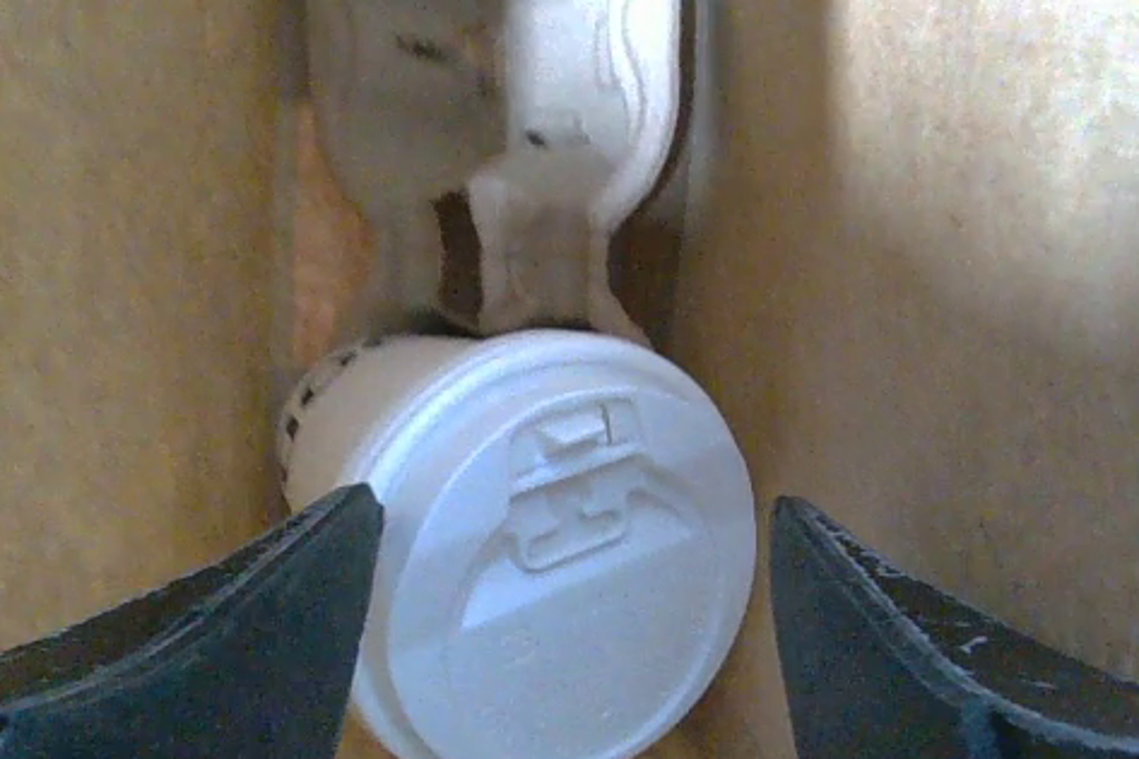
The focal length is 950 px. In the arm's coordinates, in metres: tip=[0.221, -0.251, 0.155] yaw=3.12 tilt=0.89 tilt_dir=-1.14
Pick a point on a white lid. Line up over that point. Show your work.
White lid: at (567, 565)
Spot straight below the gripper: (617, 495)
Offset right in the picture ≈ -0.007 m
Offset up in the picture ≈ -0.011 m
Picture right, in the arm's axes = (cos(yaw), sin(yaw)) = (cos(3.12), sin(3.12)) = (-1.000, 0.022)
Picture up, in the arm's axes = (-sin(yaw), cos(yaw)) = (-0.022, -1.000)
Move = offset right × picture right + offset up × picture up = -0.007 × (-1.000, 0.022) + (-0.011) × (-0.022, -1.000) = (0.007, 0.011) m
Target = tip + move = (0.221, -0.251) + (0.007, 0.011) = (0.228, -0.240) m
Distance to move = √(0.007² + 0.011²) = 0.013 m
Already lined up (within 0.02 m)? 0.013 < 0.02, so yes
